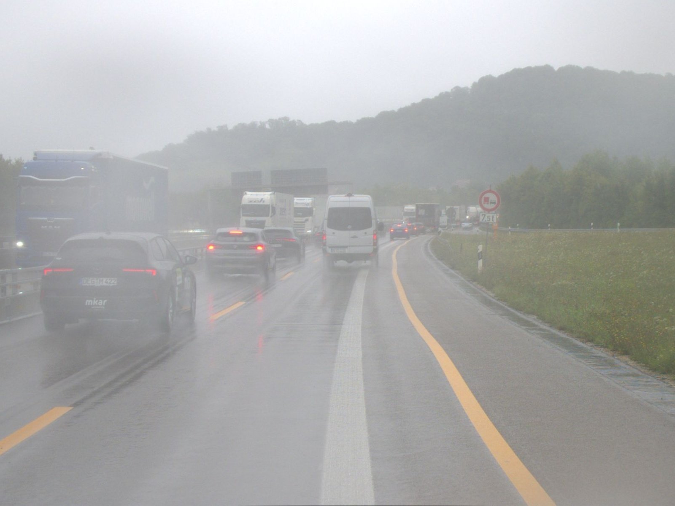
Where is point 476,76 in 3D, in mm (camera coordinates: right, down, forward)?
(4588, -5800, 47729)

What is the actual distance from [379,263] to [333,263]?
5.11ft

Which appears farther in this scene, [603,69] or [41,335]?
[603,69]

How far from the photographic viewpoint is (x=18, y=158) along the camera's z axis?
48.1 meters

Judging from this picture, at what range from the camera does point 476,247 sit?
158 feet

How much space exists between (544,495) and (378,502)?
96 cm

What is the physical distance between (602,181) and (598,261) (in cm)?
262

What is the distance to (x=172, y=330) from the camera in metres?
19.5

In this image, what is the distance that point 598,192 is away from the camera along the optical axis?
4736 cm

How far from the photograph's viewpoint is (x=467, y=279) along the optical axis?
48056mm

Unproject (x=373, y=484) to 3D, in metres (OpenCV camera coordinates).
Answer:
(0.21, 1.36, 8.53)

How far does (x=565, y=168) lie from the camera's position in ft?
156

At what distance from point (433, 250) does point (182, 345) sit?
98.8ft

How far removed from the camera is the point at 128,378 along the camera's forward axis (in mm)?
18975

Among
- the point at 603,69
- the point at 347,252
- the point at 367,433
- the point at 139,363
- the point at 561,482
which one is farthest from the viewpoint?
the point at 347,252

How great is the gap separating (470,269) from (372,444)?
38252mm

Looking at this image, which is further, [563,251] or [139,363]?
[563,251]

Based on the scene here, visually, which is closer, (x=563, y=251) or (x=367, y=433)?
(x=367, y=433)

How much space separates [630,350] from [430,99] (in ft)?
99.1

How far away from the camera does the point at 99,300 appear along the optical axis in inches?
744

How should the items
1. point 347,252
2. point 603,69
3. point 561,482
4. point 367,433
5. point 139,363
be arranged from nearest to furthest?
point 561,482, point 367,433, point 139,363, point 603,69, point 347,252

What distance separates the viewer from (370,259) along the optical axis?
48.3m

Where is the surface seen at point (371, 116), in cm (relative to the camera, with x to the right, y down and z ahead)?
(115, -452, 4812)
